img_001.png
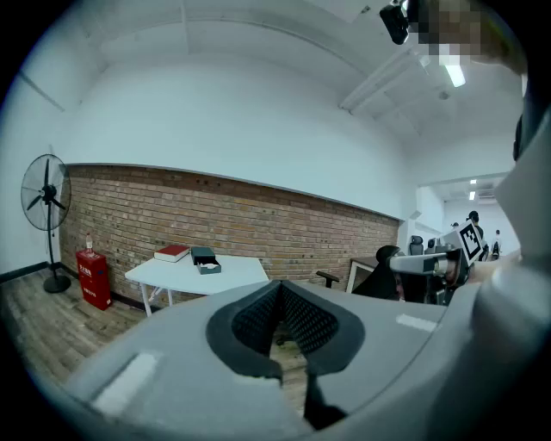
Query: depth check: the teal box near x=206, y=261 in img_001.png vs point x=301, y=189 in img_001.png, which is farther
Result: Point x=301, y=189 in img_001.png
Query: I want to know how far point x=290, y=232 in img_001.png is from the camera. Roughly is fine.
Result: Around 1290 mm
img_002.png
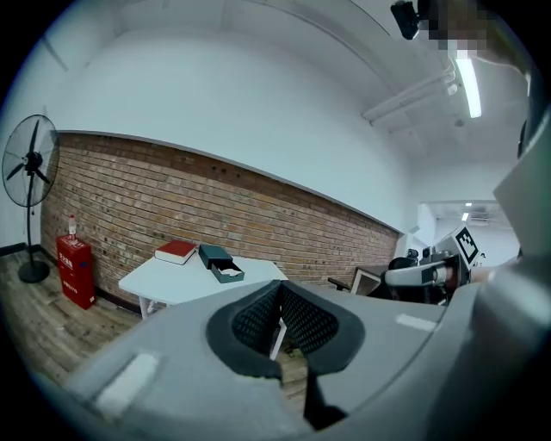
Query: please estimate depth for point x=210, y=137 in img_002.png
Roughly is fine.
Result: Around 738 mm
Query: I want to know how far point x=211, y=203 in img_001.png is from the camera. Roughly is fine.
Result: Around 1066 mm
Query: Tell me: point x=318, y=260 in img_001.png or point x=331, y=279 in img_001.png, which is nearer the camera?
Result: Point x=331, y=279 in img_001.png
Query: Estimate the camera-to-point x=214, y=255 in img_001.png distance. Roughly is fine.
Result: Around 857 mm
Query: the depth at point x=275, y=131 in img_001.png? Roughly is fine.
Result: Around 1092 mm
